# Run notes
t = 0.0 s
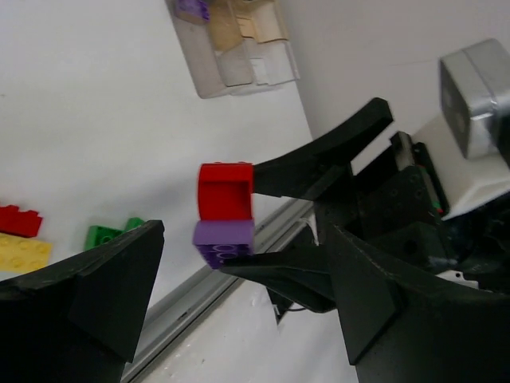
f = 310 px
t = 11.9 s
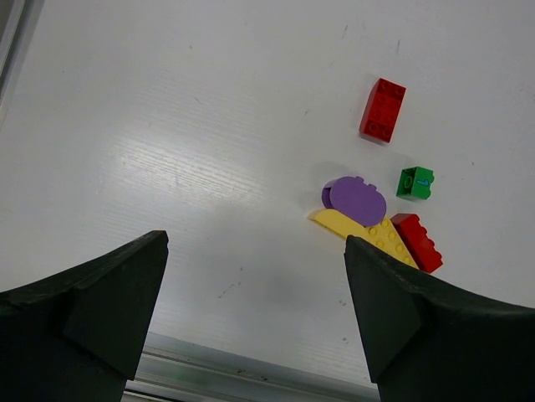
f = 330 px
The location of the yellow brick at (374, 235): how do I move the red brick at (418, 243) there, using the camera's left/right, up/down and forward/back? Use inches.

Left 1.8 inches; up 0.3 inches; forward 0.2 inches.

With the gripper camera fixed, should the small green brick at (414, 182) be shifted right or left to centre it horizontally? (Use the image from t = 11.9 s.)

Left.

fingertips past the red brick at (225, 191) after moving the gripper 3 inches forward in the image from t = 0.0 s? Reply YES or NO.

YES.

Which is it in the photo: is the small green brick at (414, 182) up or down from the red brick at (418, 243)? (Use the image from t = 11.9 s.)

Up.

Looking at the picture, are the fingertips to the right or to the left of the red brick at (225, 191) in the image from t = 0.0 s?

Right.

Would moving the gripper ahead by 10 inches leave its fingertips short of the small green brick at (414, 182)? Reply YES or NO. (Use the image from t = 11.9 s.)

NO.

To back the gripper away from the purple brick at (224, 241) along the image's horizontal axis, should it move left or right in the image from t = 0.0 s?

Right.

